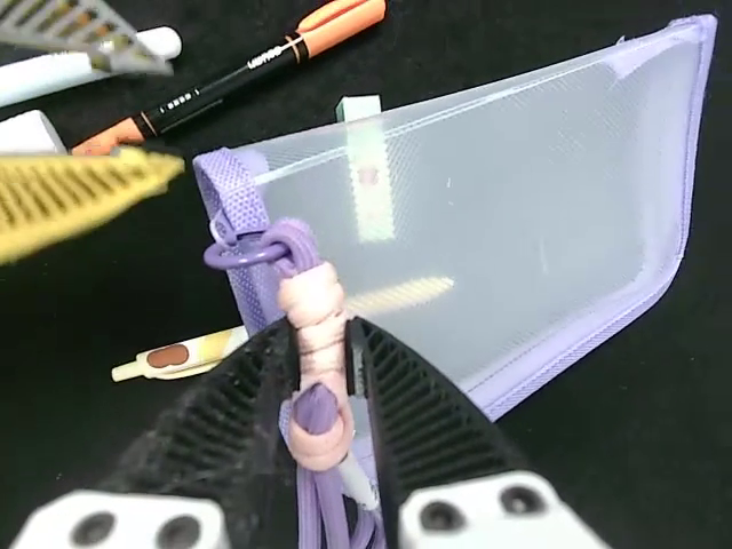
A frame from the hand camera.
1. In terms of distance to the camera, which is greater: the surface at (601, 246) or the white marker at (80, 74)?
the surface at (601, 246)
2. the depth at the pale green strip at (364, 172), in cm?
19.0 cm
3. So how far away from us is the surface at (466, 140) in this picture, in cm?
20.7 cm
